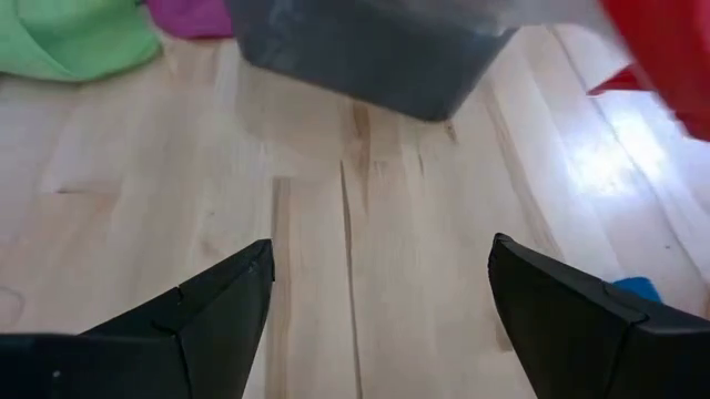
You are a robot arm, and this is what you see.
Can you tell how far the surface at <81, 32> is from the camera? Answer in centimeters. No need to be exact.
25

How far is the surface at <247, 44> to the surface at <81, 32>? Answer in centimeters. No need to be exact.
12

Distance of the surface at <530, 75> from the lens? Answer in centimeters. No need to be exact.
32

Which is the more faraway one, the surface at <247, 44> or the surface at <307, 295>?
surface at <247, 44>

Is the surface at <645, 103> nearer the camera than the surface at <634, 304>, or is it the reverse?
surface at <634, 304>

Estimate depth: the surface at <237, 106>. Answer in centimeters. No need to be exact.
25

